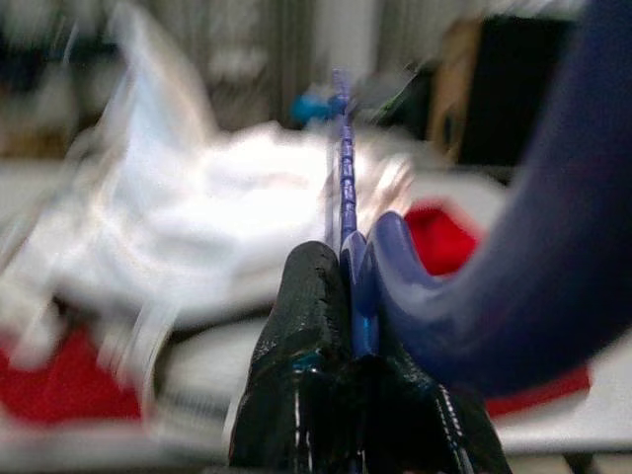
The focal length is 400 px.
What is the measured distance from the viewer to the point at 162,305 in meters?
0.26

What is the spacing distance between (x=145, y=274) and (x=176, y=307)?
0.124 feet

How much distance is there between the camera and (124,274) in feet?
0.93

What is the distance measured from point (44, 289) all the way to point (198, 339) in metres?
0.15

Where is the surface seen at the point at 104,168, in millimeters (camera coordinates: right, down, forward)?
(-178, -55, 339)

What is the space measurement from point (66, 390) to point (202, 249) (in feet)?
0.46

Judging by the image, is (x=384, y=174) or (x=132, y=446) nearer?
(x=132, y=446)

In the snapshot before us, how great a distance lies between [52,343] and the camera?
0.31 m

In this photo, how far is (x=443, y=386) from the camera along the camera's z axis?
0.205 ft

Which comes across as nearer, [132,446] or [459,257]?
[132,446]

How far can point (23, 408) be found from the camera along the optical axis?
269 mm

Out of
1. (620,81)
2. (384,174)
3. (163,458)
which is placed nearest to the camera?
(620,81)

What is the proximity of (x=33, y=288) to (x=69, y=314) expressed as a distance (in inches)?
1.37

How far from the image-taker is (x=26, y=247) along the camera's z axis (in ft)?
1.03

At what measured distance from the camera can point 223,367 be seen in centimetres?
27.6

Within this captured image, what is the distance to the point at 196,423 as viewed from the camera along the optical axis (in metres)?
0.25

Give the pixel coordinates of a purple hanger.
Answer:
[345,178]

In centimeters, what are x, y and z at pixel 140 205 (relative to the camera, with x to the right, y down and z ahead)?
(-13.6, -2.1, 31.2)
